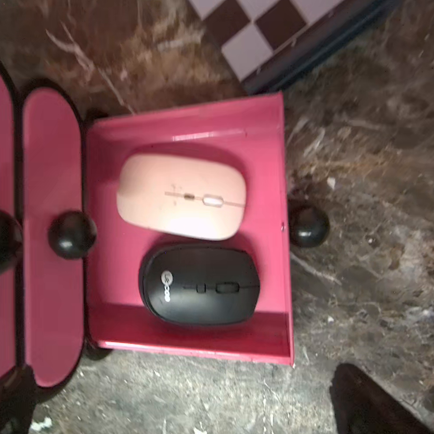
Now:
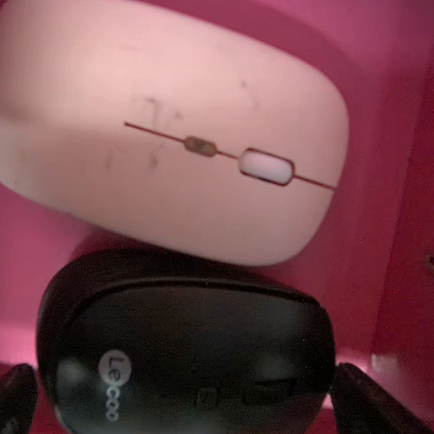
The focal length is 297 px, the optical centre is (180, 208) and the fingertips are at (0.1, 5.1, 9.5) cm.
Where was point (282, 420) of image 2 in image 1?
[238, 304]
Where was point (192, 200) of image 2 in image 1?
[188, 216]
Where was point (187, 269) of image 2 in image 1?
[191, 242]
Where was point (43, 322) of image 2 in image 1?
[140, 269]
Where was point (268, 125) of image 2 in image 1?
[211, 186]
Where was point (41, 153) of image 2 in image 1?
[139, 205]
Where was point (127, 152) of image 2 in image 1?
[166, 202]
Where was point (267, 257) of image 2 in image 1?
[219, 234]
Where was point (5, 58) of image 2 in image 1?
[126, 177]
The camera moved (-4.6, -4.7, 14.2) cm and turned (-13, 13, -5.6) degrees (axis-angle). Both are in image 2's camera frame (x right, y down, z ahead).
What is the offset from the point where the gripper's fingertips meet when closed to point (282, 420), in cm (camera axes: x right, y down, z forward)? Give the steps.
In image 1: (238, 304)
Lens distortion: small
Without the rotation = (238, 304) rotated by (13, -13, 5.6) degrees = (163, 234)
Disparity in y = 234 − 420 = -186 px
Pixels from centre = 234 − 208 = 26 px
Depth = (focal length × move down − pixels from centre × move ahead) / disparity = (297 × (-4.7) − 26 × 14.2) / (-186) = (-1395.9 − 369.2) / (-186) = -1765.1 / (-186) = 9.5 cm
Right of the camera ≈ 3.3 cm
Down from the camera ≈ 6.3 cm
Offset = (right, down, depth) − fingertips = (3.3, 6.3, 9.5) − (0.1, 5.1, 9.5) = (3.2, 1.2, 0.0) cm
Would the fingertips close on that exact spot? maybe
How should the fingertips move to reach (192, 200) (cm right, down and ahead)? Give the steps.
In image 1: (188, 216)
Lens distortion: small
Without the rotation = (188, 216) rotated by (13, -13, 5.6) degrees = (122, 144)
Disparity in x = 122 − 192 = -70 px
Pixels from centre = 122 − 180 = -58 px
Depth = (focal length × move right − pixels from centre × move ahead) / disparity = (297 × (-4.6) − (-58) × 14.2) / (-70) = (-1366.2 − (-823.6)) / (-70) = -542.6 / (-70) = 7.8 cm
Right of the camera = (x − centre x) × depth / focal length = (192 − 180) × 7.8 / 297 = 0.3 cm
Down from the camera = (y − centre y) × depth / focal length = (200 − 208) × 7.8 / 297 = -0.2 cm
Offset = (right, down, depth) − fingertips = (0.3, -0.2, 7.8) − (0.1, 5.1, 9.5) = (0.2, -5.3, -1.7) cm
Would the fingertips close on that exact spot? no
